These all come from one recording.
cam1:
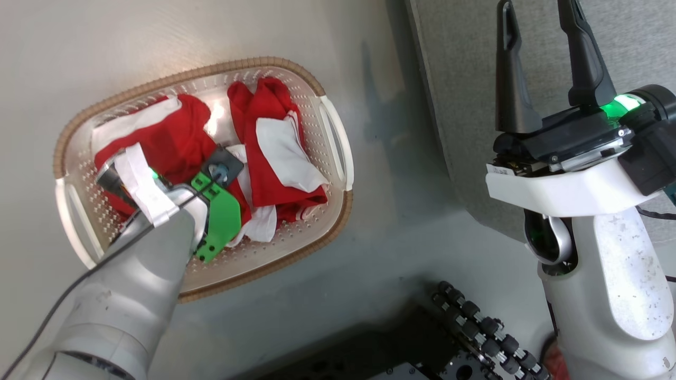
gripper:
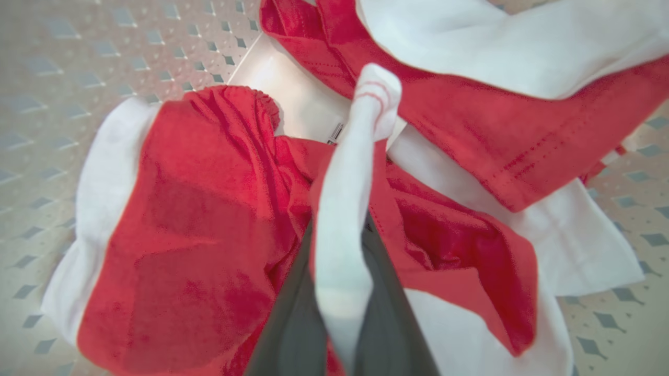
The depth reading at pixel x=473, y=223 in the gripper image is 11.6 centimeters.
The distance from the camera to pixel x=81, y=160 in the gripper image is 9.5 centimeters.
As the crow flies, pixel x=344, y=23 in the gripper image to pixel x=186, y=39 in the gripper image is 7.5 centimeters.
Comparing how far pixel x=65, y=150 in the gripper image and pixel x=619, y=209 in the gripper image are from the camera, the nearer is pixel x=65, y=150 in the gripper image.
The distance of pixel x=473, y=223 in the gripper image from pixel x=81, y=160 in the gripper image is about 16.5 centimeters.
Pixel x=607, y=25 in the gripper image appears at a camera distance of 9.7 centimeters.
